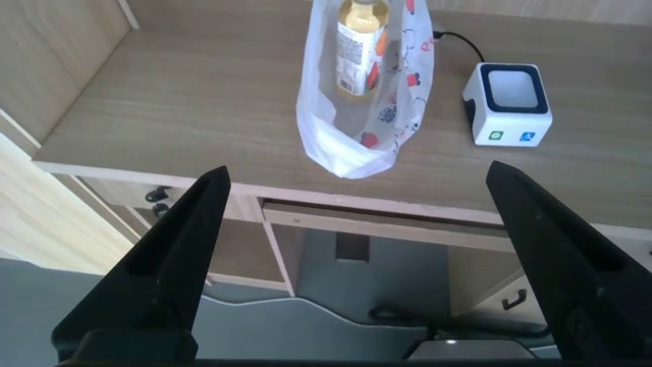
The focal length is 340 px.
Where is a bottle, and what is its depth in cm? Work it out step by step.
Location: (354, 60)
Opposite edges: (337, 50), (384, 51)
Size in pixels = √((384 − 337)² + (51 − 50)²) = 47 px
Actual size ≈ 6.8 cm
Distance from the camera = focal length × actual size ÷ size in pixels = 340 × 6.8 ÷ 47 = 49.2 cm
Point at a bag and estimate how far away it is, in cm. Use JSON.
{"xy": [354, 152], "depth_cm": 39.4}
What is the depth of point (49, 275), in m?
1.184
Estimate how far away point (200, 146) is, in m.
0.497
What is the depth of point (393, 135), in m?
0.456
